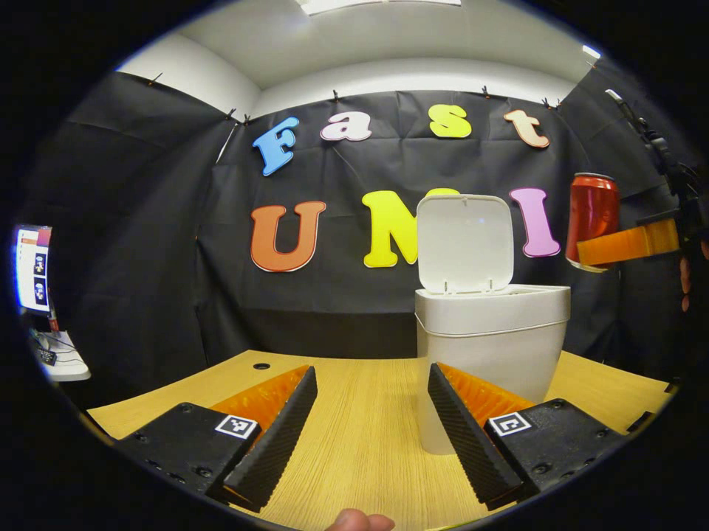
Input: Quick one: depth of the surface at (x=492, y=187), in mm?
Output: 701 millimeters.
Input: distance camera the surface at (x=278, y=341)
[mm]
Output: 744 millimeters.
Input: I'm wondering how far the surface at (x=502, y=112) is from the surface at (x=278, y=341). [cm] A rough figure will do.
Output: 145 centimeters.
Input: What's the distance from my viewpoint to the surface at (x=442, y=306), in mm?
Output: 218 millimeters.
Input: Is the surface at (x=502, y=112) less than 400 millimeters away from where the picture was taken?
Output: No.
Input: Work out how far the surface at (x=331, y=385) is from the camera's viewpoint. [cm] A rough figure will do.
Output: 50 centimeters.
